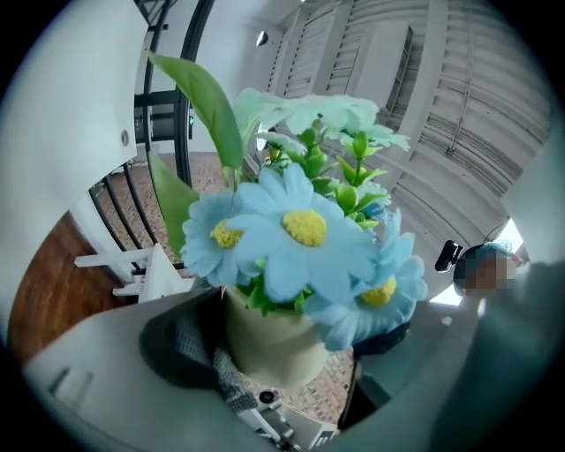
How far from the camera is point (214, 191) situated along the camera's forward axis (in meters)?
2.71

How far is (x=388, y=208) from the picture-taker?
142.4 cm
